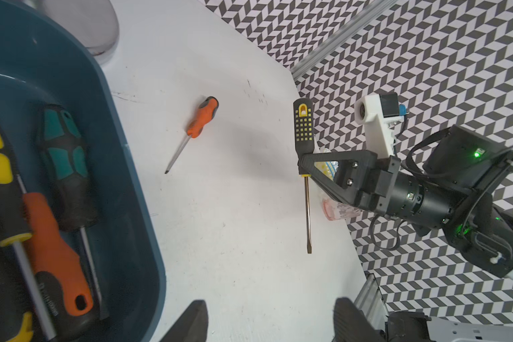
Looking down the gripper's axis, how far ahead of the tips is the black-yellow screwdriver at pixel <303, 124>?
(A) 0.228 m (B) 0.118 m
A
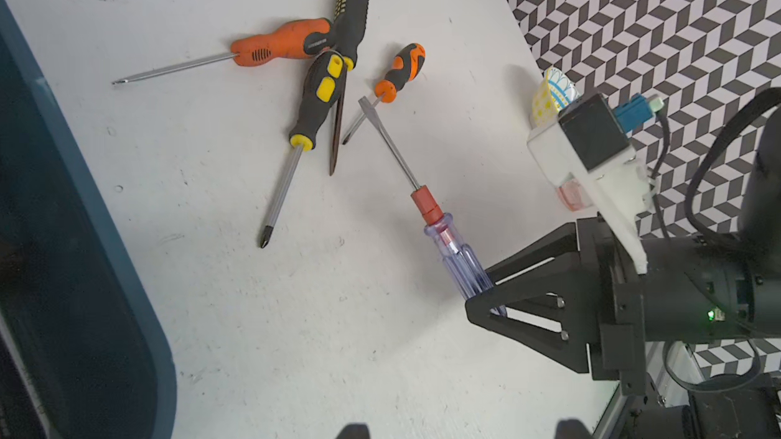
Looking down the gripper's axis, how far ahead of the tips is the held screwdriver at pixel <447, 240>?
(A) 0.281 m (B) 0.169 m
B
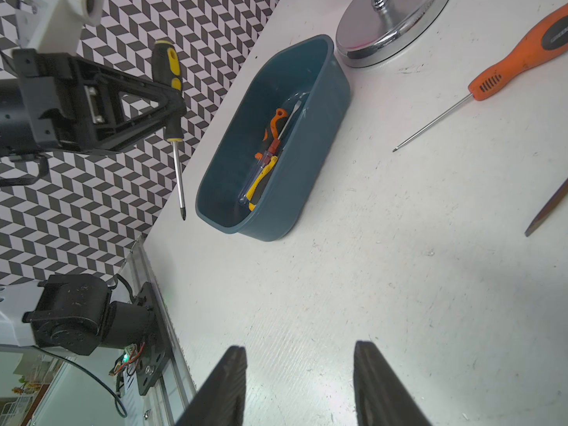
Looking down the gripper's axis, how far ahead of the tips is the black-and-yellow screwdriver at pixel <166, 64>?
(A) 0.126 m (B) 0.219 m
B
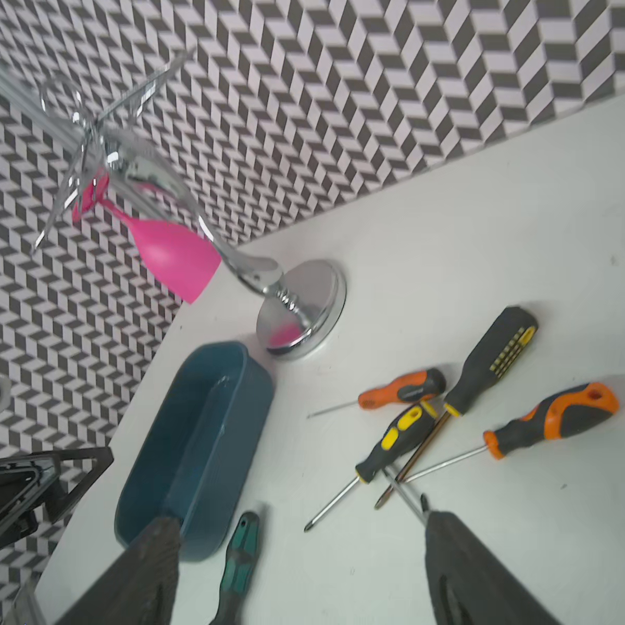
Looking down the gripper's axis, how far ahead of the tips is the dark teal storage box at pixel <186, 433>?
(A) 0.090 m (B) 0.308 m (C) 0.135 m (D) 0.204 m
B
